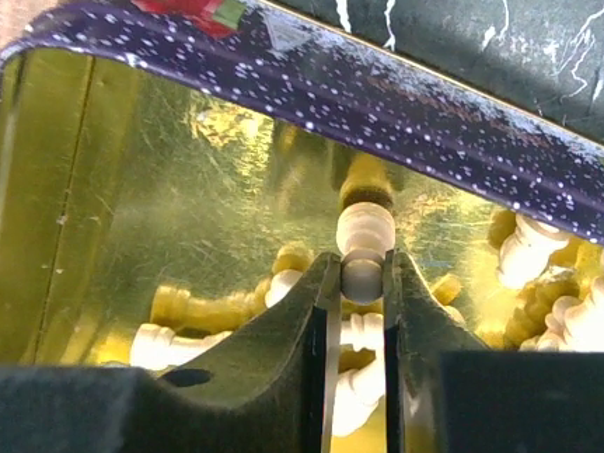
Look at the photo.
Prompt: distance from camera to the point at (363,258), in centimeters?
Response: ~14.8 cm

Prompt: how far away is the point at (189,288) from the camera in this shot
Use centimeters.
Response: ~19.1 cm

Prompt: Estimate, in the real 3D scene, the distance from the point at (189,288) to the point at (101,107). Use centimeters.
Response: ~6.0 cm

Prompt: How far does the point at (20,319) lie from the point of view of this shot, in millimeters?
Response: ~173 mm

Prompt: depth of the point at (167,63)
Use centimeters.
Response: ~10.0 cm

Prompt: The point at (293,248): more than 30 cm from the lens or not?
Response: no

